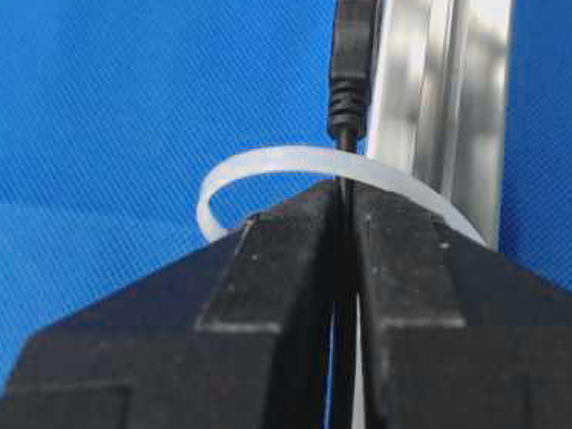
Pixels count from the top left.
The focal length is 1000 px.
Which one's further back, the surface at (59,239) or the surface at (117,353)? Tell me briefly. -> The surface at (59,239) is the farther one.
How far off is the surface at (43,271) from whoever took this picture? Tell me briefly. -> The camera is 23.1 centimeters from the surface at (43,271).
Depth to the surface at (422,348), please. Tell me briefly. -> I'd say 9.0 centimeters.
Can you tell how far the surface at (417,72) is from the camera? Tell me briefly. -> The depth is 21.8 centimeters.
